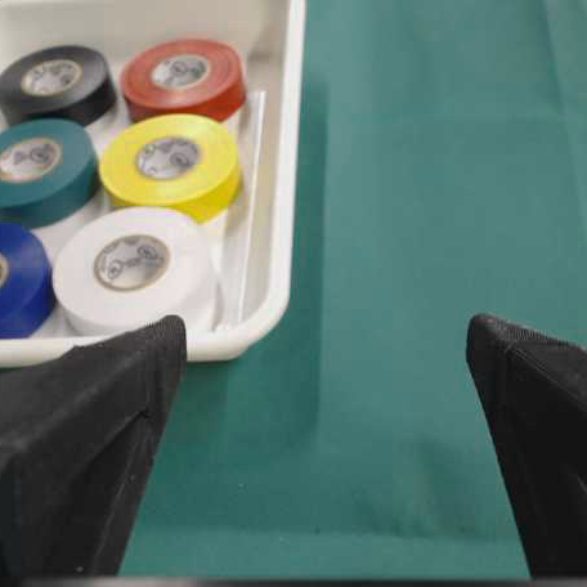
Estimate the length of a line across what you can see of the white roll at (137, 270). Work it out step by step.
True span ≈ 7.6 cm
Edge pixels: (53, 273), (212, 268)
Apparent span = √((212 − 53)² + (273 − 268)²) = 159 px
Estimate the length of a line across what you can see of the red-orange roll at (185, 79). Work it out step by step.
True span ≈ 7.2 cm
Edge pixels: (121, 81), (242, 79)
Apparent span = √((242 − 121)² + (81 − 79)²) = 121 px
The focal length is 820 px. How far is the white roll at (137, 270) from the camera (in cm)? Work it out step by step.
Depth = focal length × true span ÷ apparent span = 820 × 7.6 ÷ 159 = 39.2 cm
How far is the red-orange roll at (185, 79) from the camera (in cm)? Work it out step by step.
Depth = focal length × true span ÷ apparent span = 820 × 7.2 ÷ 121 = 48.8 cm
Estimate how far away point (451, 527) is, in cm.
30.9
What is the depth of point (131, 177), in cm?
42.7
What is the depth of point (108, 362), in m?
0.131
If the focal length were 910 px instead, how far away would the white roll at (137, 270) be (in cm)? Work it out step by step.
Depth = focal length × true span ÷ apparent span = 910 × 7.6 ÷ 159 = 43.5 cm
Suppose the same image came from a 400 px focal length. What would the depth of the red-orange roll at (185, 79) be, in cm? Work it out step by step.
Depth = focal length × true span ÷ apparent span = 400 × 7.2 ÷ 121 = 23.8 cm
